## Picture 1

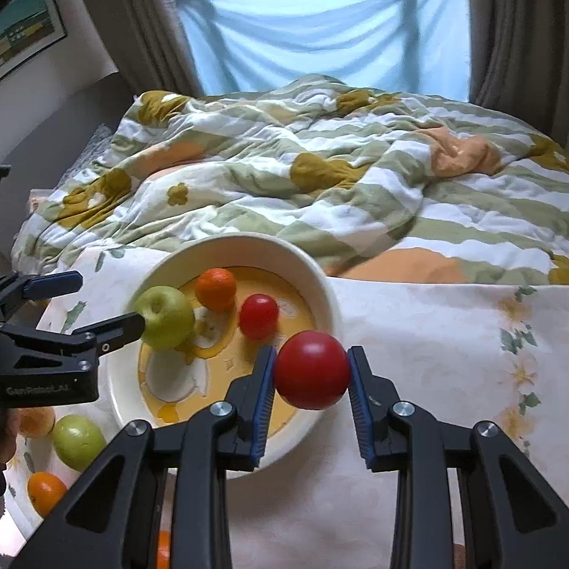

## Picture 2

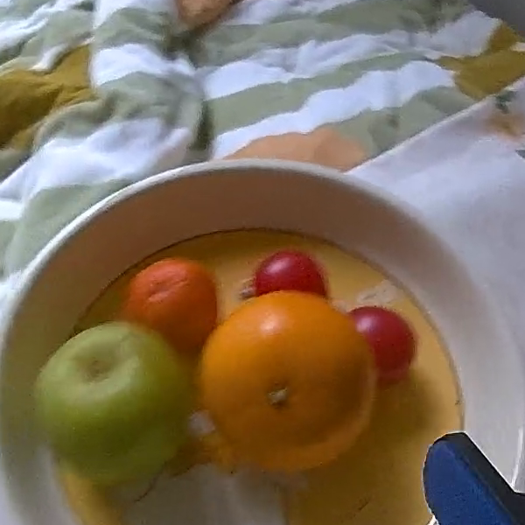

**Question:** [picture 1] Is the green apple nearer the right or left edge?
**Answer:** Left.

